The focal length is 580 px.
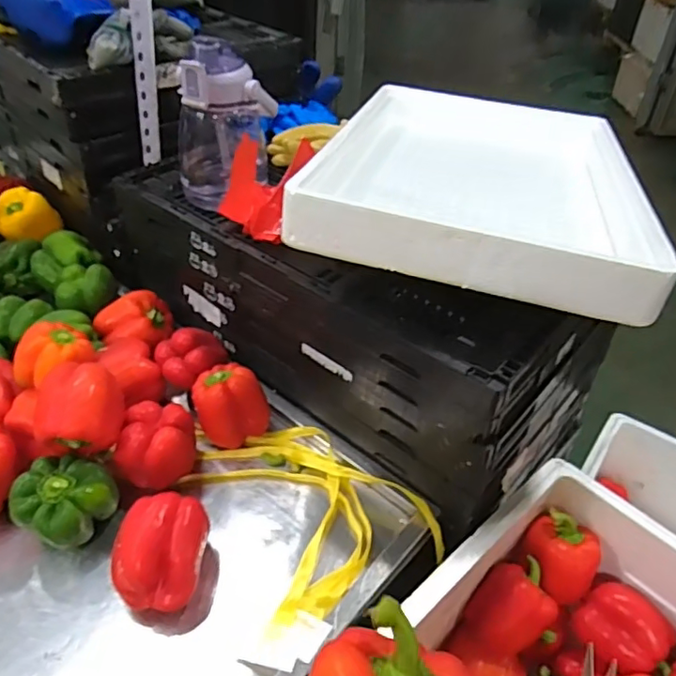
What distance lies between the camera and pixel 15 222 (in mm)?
954

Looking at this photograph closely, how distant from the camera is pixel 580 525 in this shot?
2.314 feet

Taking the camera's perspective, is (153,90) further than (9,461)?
Yes

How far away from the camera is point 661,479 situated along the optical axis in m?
1.172

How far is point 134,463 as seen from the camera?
62.9 cm

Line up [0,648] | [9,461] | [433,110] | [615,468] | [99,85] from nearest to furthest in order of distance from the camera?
1. [0,648]
2. [9,461]
3. [99,85]
4. [433,110]
5. [615,468]

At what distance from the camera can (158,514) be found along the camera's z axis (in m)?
0.567

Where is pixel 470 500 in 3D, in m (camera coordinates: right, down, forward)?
(0.140, 0.171, 0.607)

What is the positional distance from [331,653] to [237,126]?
61.7 cm

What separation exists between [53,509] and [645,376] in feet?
6.546

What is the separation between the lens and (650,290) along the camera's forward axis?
492 millimetres

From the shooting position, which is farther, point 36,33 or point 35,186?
point 35,186

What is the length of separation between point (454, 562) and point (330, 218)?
0.374 meters

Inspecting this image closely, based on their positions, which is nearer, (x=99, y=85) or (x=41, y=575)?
(x=41, y=575)

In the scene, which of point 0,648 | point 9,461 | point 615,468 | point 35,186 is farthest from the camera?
point 615,468

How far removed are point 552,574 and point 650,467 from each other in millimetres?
640

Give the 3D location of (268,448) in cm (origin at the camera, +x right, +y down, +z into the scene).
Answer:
(-8.8, 13.9, 72.8)

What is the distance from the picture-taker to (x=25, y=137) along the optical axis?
1024mm

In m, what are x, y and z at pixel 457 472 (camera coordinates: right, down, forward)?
(0.123, 0.139, 0.595)

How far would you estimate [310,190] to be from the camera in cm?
54.7

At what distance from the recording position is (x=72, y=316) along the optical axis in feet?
2.546

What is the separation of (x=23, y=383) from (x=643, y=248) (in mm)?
684

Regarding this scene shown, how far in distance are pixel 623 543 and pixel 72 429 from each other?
0.633 m
